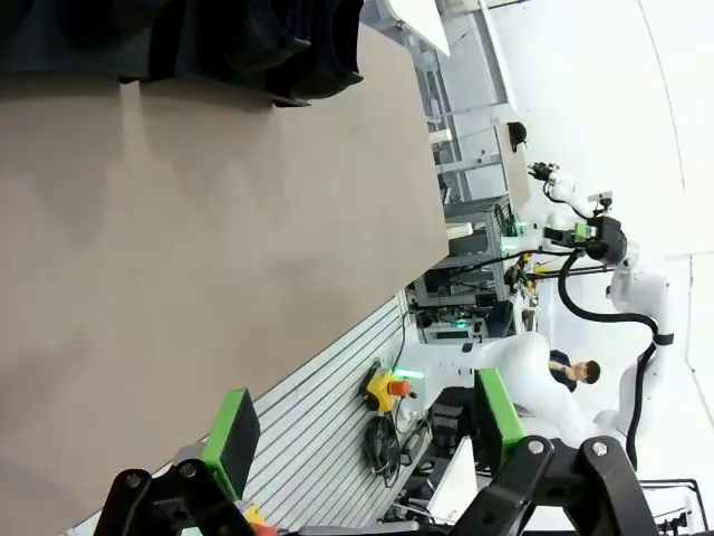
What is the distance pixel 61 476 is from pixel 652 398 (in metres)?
1.06

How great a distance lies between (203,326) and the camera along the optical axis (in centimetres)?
41.3

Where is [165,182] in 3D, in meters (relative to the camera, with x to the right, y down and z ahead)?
(-0.198, -0.096, 0.380)

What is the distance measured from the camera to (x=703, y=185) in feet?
10.55

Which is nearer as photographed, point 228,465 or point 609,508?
point 609,508

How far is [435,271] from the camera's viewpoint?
3.10 metres

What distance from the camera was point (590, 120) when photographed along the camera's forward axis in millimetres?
3542

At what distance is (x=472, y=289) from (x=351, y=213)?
97.62 inches

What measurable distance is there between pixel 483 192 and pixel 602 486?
175.31 inches

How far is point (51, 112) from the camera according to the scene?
10.41 inches

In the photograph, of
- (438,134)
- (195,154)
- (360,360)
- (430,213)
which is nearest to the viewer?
(195,154)

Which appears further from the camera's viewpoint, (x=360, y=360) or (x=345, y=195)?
(x=360, y=360)

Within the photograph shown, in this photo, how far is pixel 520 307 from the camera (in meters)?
2.85

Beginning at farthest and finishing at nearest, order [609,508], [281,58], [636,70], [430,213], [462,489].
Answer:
[636,70]
[462,489]
[430,213]
[281,58]
[609,508]

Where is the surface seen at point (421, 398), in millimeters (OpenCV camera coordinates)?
(168, 328, 1046)

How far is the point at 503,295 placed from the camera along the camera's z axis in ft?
8.87

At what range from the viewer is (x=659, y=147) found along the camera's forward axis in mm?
3328

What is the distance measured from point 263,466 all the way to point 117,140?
22.24 inches

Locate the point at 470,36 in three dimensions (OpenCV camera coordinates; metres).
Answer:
(1.185, -2.527, 3.678)

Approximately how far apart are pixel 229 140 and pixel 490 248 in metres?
2.37

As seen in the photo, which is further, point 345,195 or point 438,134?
point 438,134

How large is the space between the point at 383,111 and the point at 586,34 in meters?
3.97

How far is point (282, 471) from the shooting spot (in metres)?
0.69
